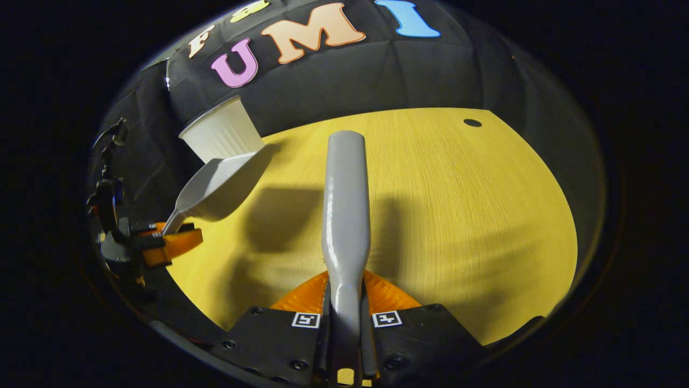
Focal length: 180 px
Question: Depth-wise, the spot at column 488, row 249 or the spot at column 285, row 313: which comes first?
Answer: The spot at column 285, row 313.

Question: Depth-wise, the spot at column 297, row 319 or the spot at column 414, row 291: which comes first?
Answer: The spot at column 297, row 319.

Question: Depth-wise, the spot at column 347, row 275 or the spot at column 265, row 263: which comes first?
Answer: The spot at column 347, row 275.

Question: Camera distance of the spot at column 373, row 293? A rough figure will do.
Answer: 98 millimetres.

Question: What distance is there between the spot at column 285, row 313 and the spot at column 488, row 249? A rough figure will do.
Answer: 232 millimetres.

